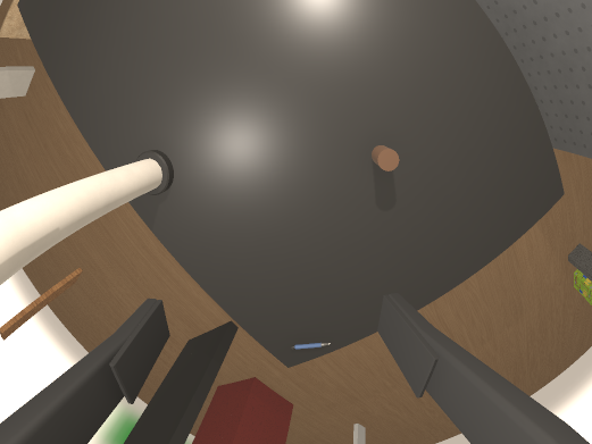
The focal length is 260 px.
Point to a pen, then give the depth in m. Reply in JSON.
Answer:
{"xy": [309, 345], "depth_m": 0.570}

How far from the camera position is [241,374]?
215.5 centimetres

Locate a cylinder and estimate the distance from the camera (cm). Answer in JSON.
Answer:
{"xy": [385, 158], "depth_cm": 35.2}

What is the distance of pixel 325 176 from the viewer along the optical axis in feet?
1.401

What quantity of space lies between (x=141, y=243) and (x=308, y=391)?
1996 mm

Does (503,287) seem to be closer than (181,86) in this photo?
No

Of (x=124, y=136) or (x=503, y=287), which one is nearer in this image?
(x=124, y=136)

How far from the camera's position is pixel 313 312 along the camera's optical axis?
539 millimetres

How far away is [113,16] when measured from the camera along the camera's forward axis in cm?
33.2

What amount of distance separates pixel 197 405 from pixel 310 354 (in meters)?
1.124

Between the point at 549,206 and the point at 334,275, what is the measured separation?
1.693 feet

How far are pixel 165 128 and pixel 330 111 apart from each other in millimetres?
303

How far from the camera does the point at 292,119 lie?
1.303ft

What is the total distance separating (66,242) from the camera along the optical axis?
1889 millimetres

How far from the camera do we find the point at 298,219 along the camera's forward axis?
18.19 inches

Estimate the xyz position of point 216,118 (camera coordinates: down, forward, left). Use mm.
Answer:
(-178, 408, 135)

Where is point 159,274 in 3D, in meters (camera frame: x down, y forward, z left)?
(0.421, 1.801, 1.047)

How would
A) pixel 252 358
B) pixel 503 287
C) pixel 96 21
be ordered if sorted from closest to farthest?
pixel 96 21, pixel 503 287, pixel 252 358

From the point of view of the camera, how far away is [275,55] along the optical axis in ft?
1.174
